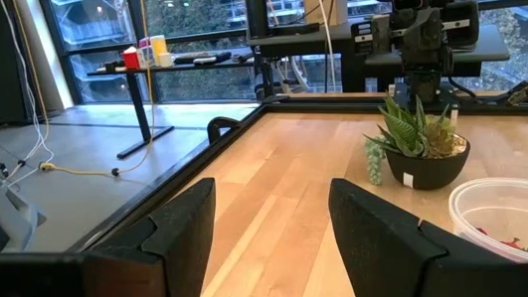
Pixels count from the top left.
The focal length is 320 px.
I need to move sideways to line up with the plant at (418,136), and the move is 8 in to the right.
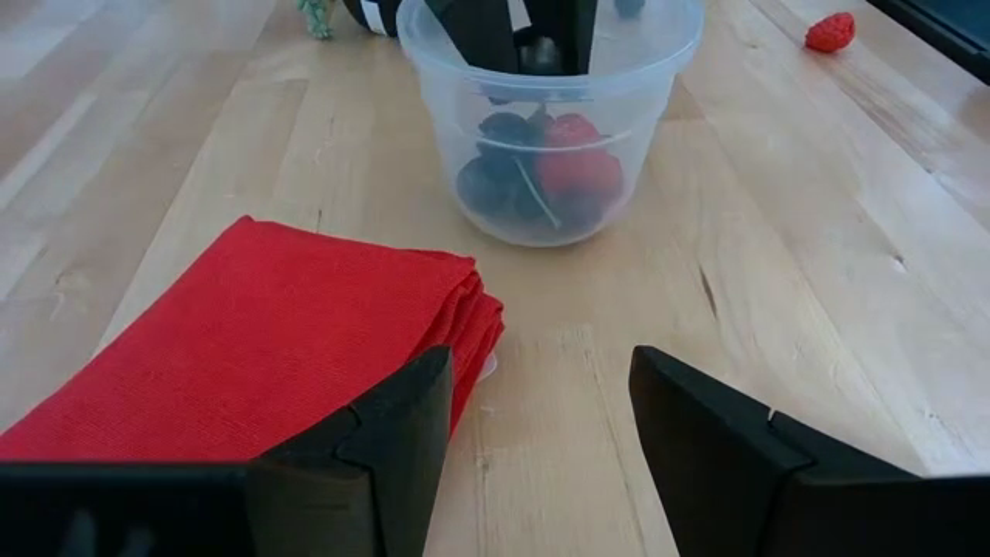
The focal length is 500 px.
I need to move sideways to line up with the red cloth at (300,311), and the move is 3 in to the left.
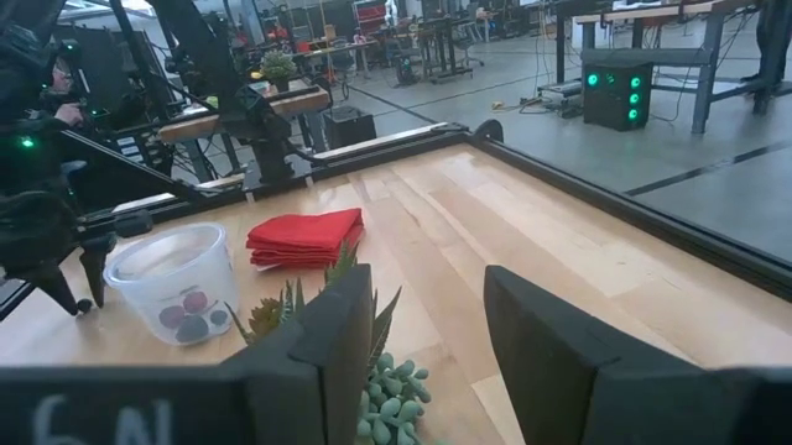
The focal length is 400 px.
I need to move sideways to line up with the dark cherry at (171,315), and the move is 8 in to the left.
